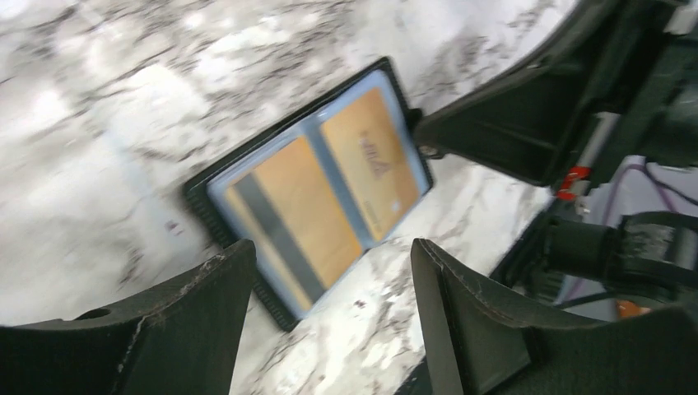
How much approach distance remains between the fingertips and the card holder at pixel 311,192? Reply in plain English. -> 5.3 centimetres.
The gripper needs to line up with the gold credit card at pixel 360,133; what side-to-side move does that take? Reply in plain English. -> 1.3 centimetres right or so.
Please tell me the depth of the gold credit card at pixel 360,133 as seen from the camera. Reply in plain English. -> I'd estimate 21.8 centimetres.
